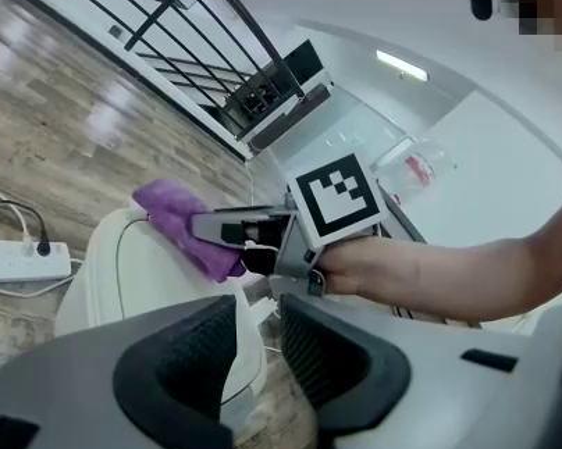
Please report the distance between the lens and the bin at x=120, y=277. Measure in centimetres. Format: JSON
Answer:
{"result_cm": 17.0}
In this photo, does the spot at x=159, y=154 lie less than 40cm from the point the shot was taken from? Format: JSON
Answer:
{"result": false}
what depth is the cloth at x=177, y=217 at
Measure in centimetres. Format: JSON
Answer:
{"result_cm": 21.4}
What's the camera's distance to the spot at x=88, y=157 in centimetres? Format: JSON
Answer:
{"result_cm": 57.4}
